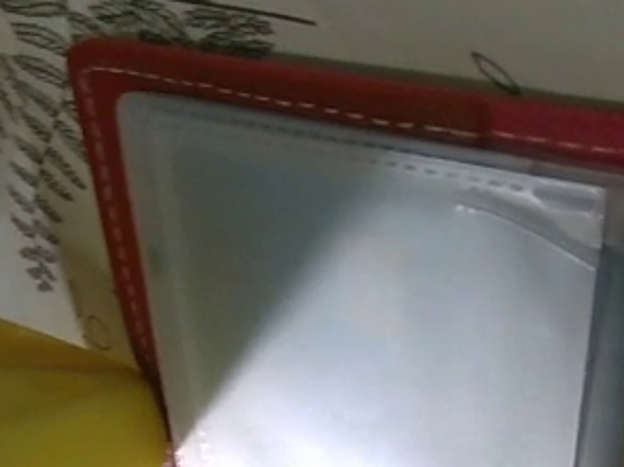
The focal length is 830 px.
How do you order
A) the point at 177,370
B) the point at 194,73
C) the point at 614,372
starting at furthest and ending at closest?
1. the point at 177,370
2. the point at 194,73
3. the point at 614,372

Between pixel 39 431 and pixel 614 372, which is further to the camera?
pixel 39 431

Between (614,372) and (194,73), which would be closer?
(614,372)

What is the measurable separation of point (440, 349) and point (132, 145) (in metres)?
0.049

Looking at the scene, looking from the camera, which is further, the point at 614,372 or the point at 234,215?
the point at 234,215

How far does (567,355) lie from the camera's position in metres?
0.080

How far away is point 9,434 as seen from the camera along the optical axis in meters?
0.105

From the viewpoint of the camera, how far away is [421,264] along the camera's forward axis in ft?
0.288

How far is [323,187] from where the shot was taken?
93 mm

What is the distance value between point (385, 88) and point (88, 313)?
7.5 centimetres

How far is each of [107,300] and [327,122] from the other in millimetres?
59

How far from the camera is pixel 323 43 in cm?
8.9

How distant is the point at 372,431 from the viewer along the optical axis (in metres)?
0.102

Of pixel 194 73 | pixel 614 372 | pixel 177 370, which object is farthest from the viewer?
pixel 177 370

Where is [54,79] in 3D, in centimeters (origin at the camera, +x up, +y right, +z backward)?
(2.1, -3.6, -12.0)

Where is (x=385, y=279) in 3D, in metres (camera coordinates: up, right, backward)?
(-0.005, 0.008, -0.092)

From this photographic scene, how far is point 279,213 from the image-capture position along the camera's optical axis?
0.099 m

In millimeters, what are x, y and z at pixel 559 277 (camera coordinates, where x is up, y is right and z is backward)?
(-4, 24, -78)

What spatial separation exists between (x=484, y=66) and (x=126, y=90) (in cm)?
5.1

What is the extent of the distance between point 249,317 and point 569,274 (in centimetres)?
4.6

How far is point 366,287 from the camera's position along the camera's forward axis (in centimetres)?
9.4

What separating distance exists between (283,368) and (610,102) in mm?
55

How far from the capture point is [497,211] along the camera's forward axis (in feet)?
0.262
